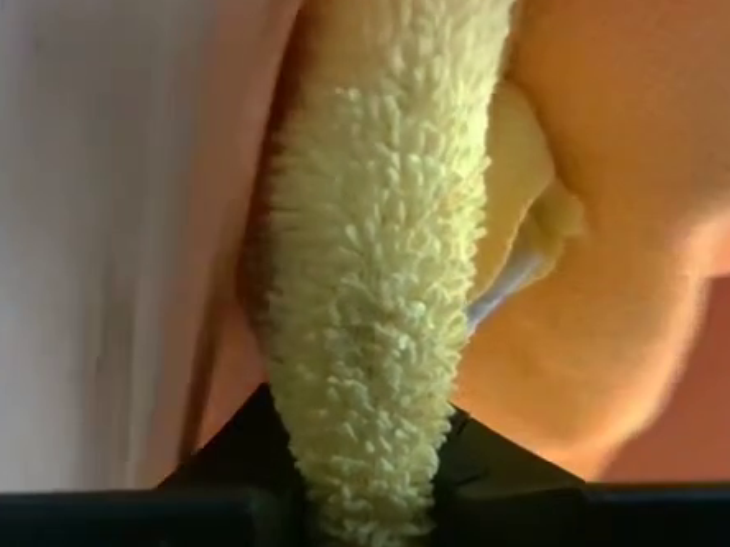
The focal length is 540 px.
[request] Teleop check: in the wrist view, should I jog up or down to line up with the yellow microfiber towel at column 377, row 268, and how far? Use centimetres. Count down as positive.
[reply] -3.4
